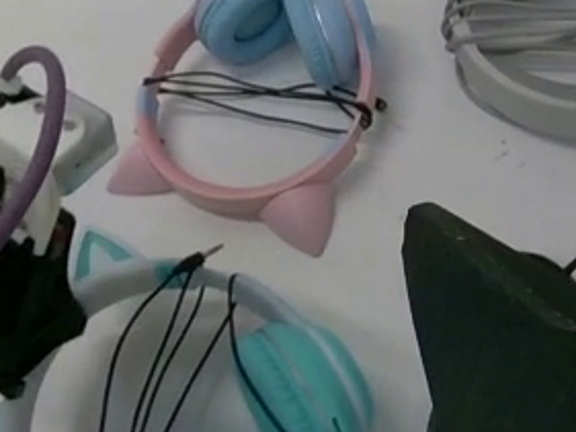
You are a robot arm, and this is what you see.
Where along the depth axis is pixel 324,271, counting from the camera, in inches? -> 21.0 in
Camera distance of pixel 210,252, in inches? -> 21.6 in
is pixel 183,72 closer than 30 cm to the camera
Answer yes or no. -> No
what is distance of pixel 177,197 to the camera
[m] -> 0.583 m
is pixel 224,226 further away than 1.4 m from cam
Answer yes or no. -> No
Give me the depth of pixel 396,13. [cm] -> 64.2 cm
